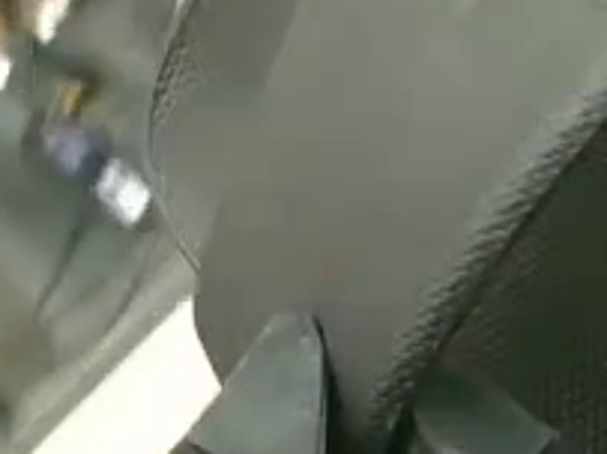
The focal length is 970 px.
Prompt: which one closer to camera, pixel <530, 336> or pixel <402, 300>? Return JSON.
Response: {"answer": "pixel <402, 300>"}

Prompt: Estimate how far from the lens pixel <384, 344> is. (Unit: cm) Return JSON.
Response: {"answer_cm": 9.4}

Prompt: What's the spatial distance between pixel <112, 410> and pixel <121, 446>, in cm? Return JSON.
Response: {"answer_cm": 3.8}

Prompt: Looking at this photo, would you say pixel <121, 446> is nearer to the camera than pixel <372, 380>? Return JSON.
Response: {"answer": false}

Prompt: Which one's nearer, pixel <327, 297> or pixel <112, 410>? Return JSON.
Response: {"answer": "pixel <327, 297>"}

Prompt: Determine the distance from pixel <402, 300> to pixel <327, 297>. (Unit: cm) Return JSON.
Response: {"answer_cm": 1.3}

